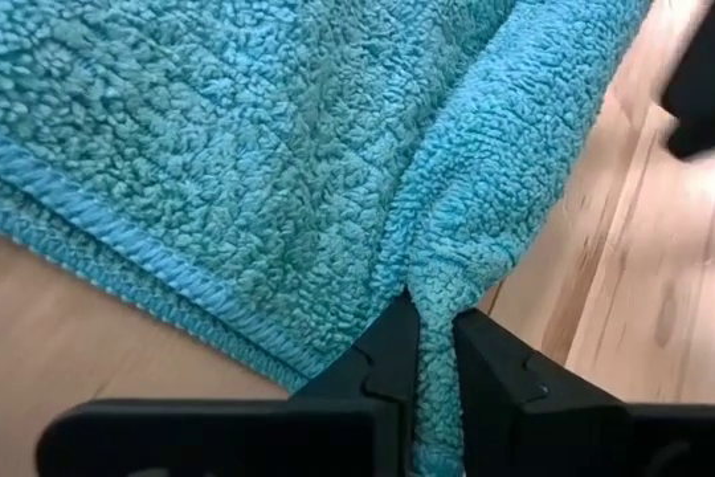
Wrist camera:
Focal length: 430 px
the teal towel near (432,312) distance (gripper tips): 14 mm
